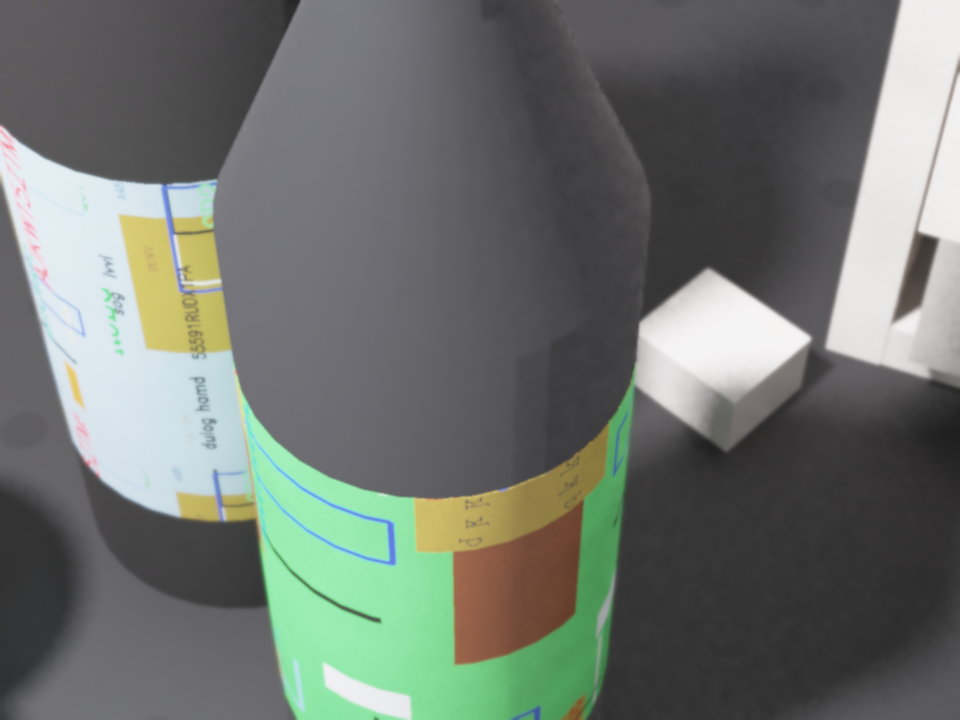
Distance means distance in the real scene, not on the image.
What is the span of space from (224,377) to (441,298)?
13.3 centimetres

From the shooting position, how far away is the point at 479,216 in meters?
0.293

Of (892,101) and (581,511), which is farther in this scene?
(892,101)

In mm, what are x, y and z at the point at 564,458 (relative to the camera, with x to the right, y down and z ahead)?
(15, 17, 335)

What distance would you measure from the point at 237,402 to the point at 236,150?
12.0 cm

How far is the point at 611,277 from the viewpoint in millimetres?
312

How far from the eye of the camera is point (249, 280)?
311mm

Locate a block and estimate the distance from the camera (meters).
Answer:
(719, 359), 0.519 meters

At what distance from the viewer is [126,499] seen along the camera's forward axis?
1.534 ft

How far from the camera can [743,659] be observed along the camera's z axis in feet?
1.584

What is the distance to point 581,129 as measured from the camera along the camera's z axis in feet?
0.987

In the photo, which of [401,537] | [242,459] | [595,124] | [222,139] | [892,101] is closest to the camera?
[595,124]

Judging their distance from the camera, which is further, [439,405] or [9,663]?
[9,663]

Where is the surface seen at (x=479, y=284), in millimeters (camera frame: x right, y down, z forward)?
(0, -12, 298)

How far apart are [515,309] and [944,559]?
0.241 meters

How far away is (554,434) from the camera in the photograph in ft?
1.074

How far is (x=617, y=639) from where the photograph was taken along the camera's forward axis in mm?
487

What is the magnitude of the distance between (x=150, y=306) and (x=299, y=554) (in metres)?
0.072
